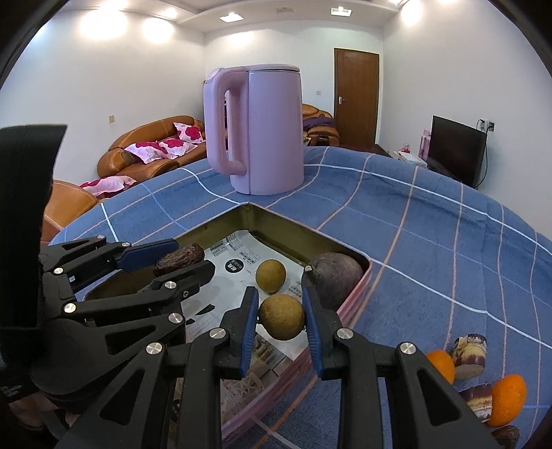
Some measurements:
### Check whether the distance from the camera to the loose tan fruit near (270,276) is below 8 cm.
no

